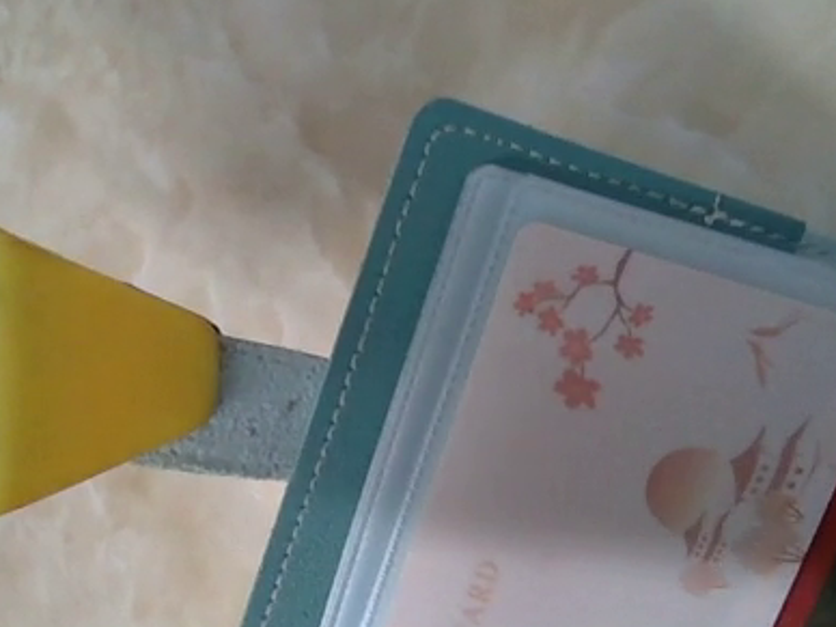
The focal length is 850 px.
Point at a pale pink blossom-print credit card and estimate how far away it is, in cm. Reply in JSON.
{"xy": [651, 425], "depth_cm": 11.5}
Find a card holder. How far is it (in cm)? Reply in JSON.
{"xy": [475, 171], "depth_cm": 11.9}
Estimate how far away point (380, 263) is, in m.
0.124
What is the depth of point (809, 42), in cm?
13.7
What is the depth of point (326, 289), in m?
0.205
